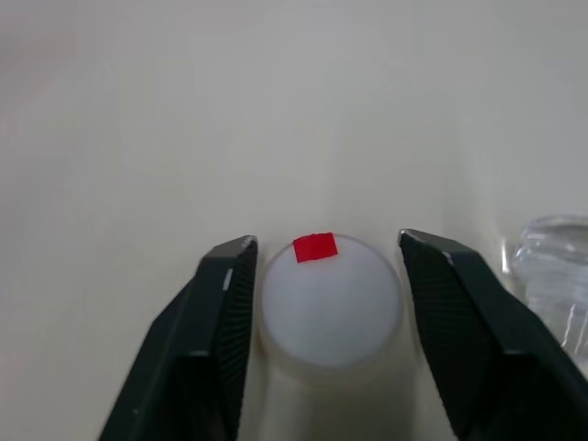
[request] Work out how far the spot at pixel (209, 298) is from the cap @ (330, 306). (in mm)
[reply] As the crow flies, the spot at pixel (209, 298) to the cap @ (330, 306) is 35 mm.
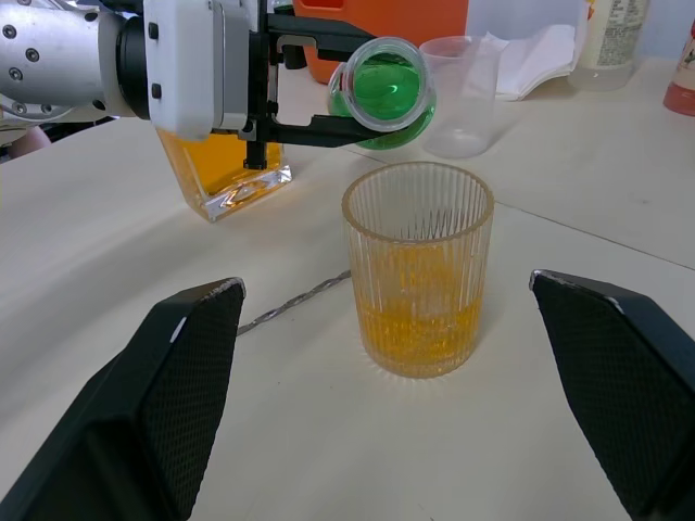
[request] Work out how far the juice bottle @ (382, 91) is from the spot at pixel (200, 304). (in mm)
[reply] As the crow flies, the juice bottle @ (382, 91) to the spot at pixel (200, 304) is 164 mm.
